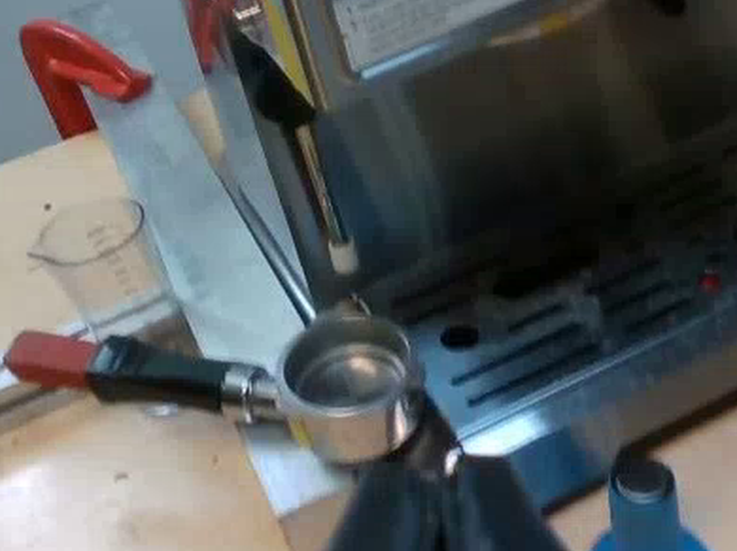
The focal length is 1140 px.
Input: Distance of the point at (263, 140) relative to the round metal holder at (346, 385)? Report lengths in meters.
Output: Around 0.113 meters.
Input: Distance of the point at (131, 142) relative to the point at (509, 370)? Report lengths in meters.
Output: Around 0.339 meters.
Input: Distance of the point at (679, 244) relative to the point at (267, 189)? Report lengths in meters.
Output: Around 0.197 meters.
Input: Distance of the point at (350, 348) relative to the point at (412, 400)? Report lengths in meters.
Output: Around 0.044 meters.
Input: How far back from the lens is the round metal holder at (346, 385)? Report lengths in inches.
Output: Around 19.6 inches.
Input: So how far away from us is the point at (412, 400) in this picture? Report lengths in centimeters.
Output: It's roughly 47.3 centimeters from the lens.
